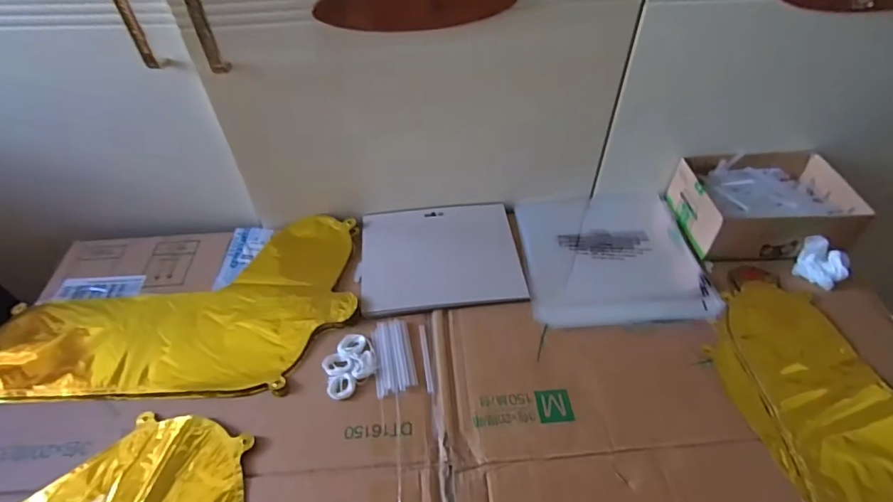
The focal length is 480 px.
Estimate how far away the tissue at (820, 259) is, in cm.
56.3
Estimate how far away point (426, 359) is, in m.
0.503
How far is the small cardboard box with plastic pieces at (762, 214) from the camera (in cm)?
62.7
